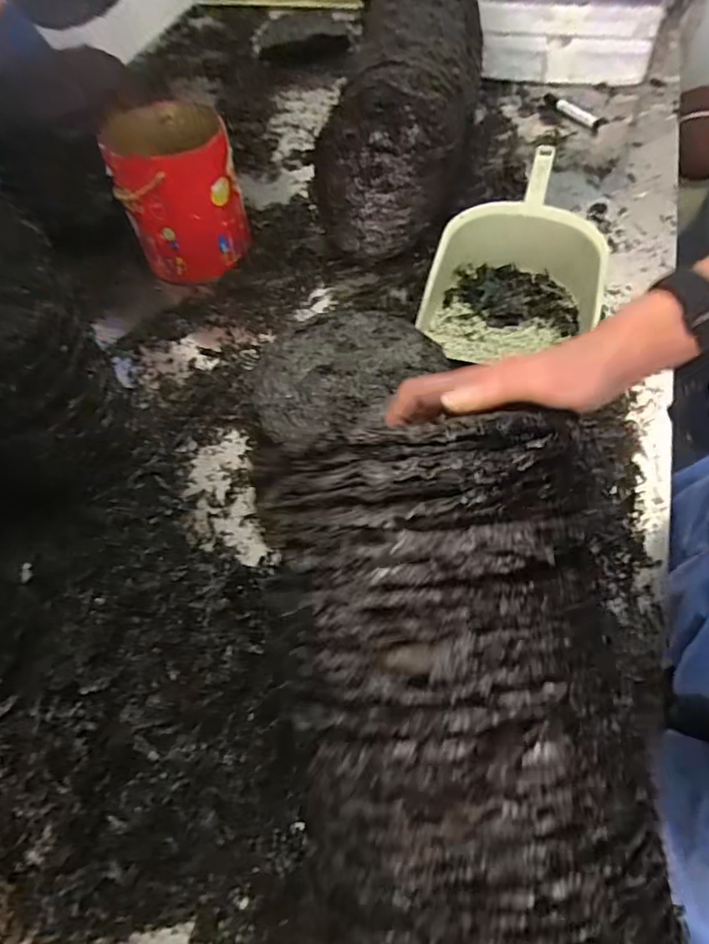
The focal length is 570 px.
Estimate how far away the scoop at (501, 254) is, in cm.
76.9
